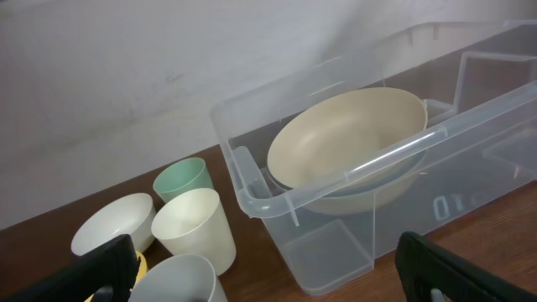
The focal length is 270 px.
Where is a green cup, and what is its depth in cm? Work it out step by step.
Position in the image: (174, 177)
Endpoints: (153, 187), (207, 171)
Size in pixels = sqrt((207 - 153)^2 + (187 - 171)^2) = 56 px
Real size ≈ 8.0 cm
Depth = focal length * real size / size in pixels = 270 * 8.0 / 56 = 38.6 cm
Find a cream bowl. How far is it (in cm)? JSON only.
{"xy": [126, 217], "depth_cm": 44.2}
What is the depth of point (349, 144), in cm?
40.9
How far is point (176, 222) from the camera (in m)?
0.320
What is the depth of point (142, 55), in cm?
52.4
